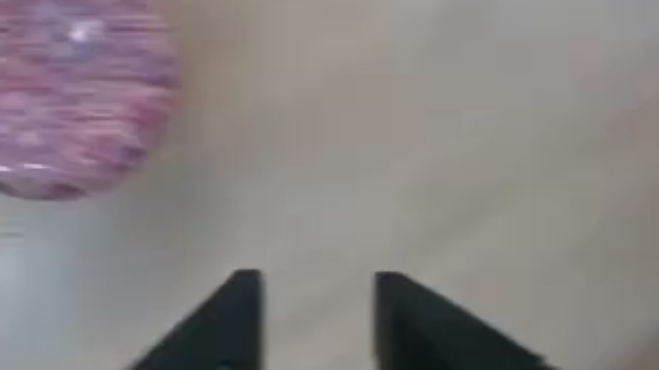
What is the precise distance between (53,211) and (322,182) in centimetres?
8.5

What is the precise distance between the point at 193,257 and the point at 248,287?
131 millimetres

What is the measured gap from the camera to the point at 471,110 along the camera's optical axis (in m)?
0.23

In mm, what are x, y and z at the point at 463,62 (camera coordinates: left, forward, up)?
(-40, 225, 38)

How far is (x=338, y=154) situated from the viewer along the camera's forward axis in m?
0.23

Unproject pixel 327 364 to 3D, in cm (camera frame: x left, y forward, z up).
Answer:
(0.1, 24.2, -6.1)

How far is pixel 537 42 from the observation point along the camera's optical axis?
22.8cm

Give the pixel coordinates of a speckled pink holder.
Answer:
(44,66)

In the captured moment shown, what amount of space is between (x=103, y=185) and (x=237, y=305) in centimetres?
9.8

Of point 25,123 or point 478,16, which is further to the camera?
point 478,16

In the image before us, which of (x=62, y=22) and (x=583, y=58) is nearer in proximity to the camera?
(x=62, y=22)

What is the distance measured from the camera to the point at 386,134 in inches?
8.91

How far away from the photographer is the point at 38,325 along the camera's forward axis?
22.0 cm

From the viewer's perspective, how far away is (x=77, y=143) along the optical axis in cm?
17.0

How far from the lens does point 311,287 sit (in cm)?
23.4

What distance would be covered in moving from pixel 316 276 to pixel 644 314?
0.12 metres

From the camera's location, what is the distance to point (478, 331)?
0.09 meters
